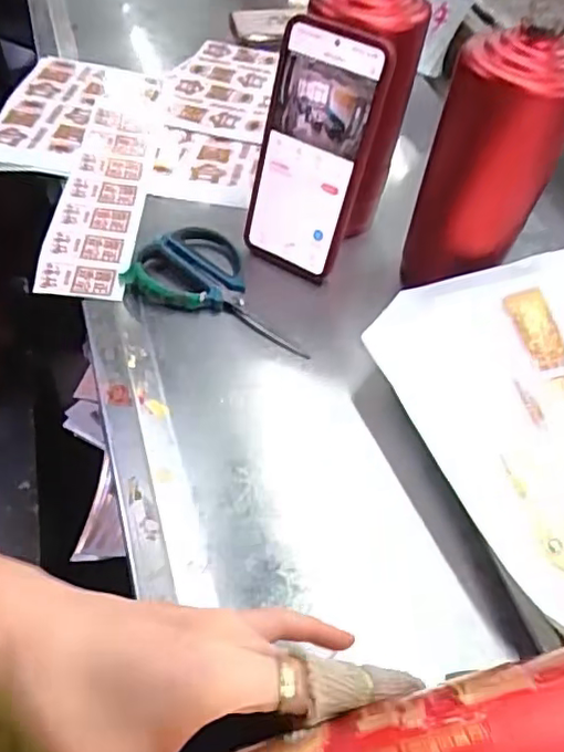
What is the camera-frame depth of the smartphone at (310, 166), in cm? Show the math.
Edge pixels: (344, 26), (279, 267)
True size across the line of sight: about 18.6 cm
Size in pixels = sqrt((344 - 279)^2 + (267 - 26)^2) = 250 px
Focal length: about 670 px
Distance from the camera = focal length * true size / size in pixels = 670 * 18.6 / 250 = 49.8 cm
